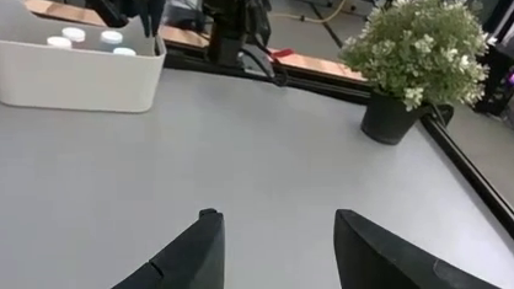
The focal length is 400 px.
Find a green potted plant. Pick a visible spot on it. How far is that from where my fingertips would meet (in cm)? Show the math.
Where the fingertips would meet: pixel (289, 231), depth ≈ 10.9 cm
Green potted plant: pixel (419, 42), depth ≈ 47.2 cm
Forward = object depth - fingertip depth = 47.2 - 10.9 = 36.3 cm
Right of the fingertips ≈ 19.0 cm
Down from the fingertips ≈ -16.0 cm
Straight-line distance = √(forward² + right² + down²) = √(36.3² + 19.0² + (-16.0)²) = 44.0 cm
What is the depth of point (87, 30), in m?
0.537
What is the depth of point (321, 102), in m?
0.654
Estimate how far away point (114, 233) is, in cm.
35.0
